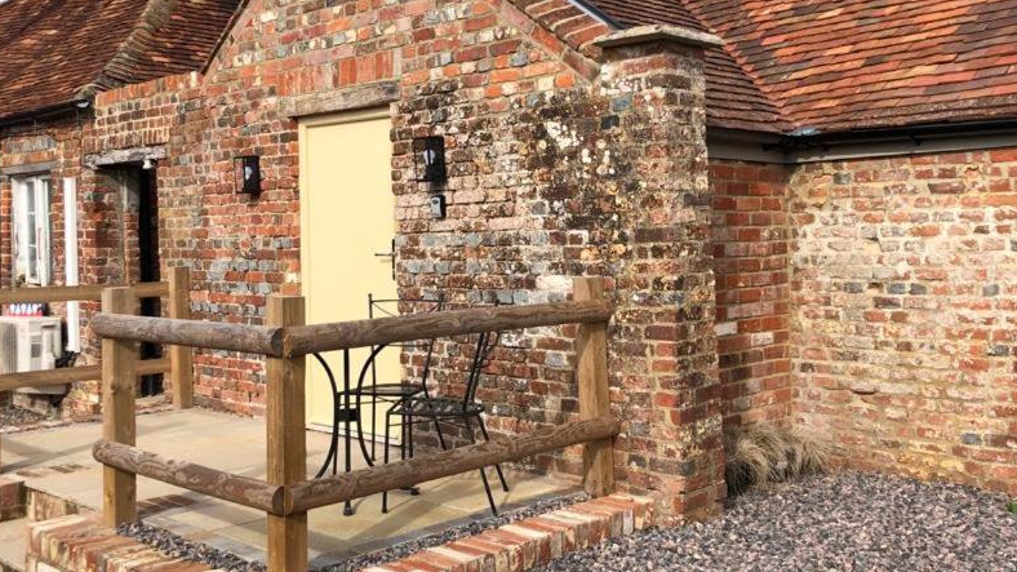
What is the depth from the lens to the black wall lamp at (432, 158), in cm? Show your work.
Edges: (429, 135), (434, 186)
Physical size parallel to the image plane ≈ 32.9 cm
Apparent size = √((434 − 429)² + (186 − 135)²) = 51 px
Focal length ≈ 1030 px
Depth = focal length × physical size / apparent size = 1030 × 32.9 / 51 = 664.5 cm
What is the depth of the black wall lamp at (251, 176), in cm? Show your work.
Edges: (249, 154), (251, 197)
Physical size parallel to the image plane ≈ 33.7 cm
Apparent size = √((251 − 249)² + (197 − 154)²) = 43 px
Depth = focal length × physical size / apparent size = 1030 × 33.7 / 43 = 807.2 cm
